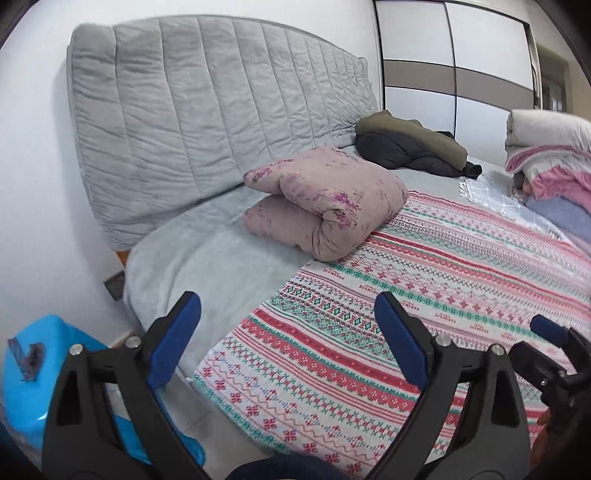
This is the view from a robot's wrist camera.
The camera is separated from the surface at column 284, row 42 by 677 millimeters.
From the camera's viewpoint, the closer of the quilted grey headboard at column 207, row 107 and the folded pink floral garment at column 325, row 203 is the folded pink floral garment.
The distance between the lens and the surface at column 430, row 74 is 1417 millimeters.
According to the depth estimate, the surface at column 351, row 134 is 1104 millimeters from the camera.
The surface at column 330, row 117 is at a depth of 944 millimeters.
